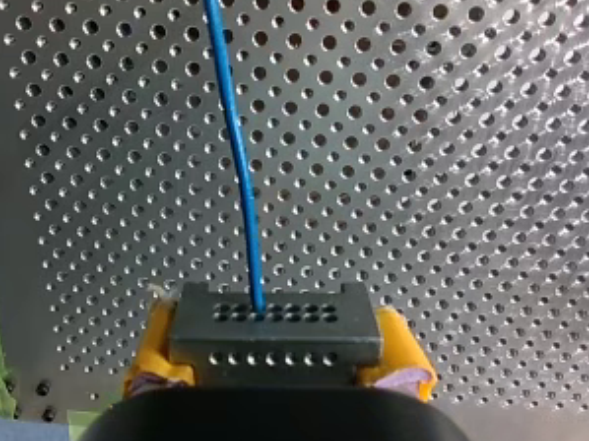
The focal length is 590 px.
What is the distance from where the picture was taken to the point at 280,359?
0.125 meters

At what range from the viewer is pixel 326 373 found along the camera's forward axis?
0.127m

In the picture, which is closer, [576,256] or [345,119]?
[345,119]

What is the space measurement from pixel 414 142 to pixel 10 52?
10.04 inches

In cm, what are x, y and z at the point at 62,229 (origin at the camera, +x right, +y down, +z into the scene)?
(-16.5, 0.6, 41.4)

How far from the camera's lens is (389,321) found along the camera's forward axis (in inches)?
5.50

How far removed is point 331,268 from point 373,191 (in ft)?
0.217

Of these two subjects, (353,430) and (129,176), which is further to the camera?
(129,176)

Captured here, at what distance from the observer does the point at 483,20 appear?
1.127 feet

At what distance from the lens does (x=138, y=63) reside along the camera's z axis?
35.8cm

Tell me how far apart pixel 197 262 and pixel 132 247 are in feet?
0.156

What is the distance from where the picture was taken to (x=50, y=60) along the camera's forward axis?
1.174ft

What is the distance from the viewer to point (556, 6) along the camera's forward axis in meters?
0.340

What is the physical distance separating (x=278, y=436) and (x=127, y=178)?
33.5 centimetres

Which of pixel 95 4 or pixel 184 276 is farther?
pixel 184 276

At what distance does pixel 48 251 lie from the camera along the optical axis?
42.3 cm

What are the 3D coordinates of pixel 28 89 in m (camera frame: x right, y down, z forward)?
(-0.167, -0.082, 0.368)
